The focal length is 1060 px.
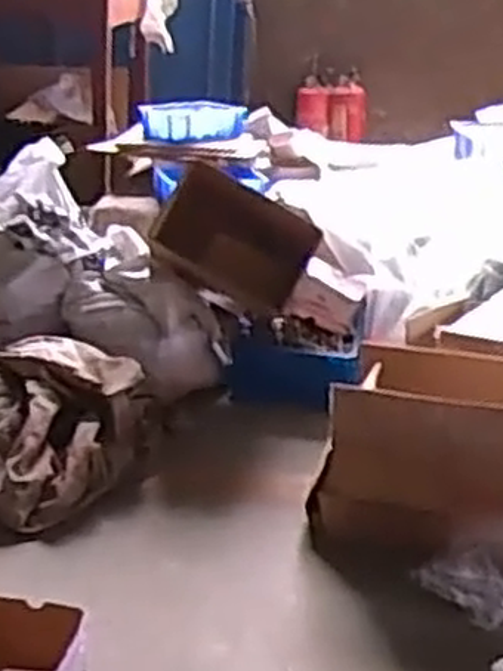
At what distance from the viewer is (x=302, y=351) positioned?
246.5 cm

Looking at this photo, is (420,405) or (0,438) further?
(0,438)

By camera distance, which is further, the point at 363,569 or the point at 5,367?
the point at 5,367

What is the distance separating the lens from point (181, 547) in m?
1.84

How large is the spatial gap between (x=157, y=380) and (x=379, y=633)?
0.90 metres

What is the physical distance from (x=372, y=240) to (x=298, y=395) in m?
0.42

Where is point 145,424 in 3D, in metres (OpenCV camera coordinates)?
(-0.211, 0.177, 2.104)

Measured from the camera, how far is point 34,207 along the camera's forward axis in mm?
2395

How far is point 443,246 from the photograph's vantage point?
2.58 metres

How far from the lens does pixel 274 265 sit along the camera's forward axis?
246.8 centimetres

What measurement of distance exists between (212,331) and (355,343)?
332mm

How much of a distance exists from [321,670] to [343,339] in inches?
42.89

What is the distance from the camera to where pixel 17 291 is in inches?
90.88

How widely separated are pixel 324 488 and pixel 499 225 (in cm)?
110.0

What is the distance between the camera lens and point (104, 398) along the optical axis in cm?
198.6

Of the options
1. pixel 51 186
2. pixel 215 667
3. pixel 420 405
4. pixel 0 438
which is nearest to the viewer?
pixel 215 667

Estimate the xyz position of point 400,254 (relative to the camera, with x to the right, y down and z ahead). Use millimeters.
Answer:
(354, -193, 2536)

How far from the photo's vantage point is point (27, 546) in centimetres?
179.1

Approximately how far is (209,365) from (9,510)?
728 millimetres

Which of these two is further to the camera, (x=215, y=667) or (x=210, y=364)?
(x=210, y=364)

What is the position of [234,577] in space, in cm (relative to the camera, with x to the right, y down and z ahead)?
(-2.8, 38.7, 171.6)

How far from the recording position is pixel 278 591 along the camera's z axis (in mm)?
1670

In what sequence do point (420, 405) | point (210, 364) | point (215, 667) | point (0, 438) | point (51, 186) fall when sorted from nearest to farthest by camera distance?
point (215, 667)
point (420, 405)
point (0, 438)
point (210, 364)
point (51, 186)
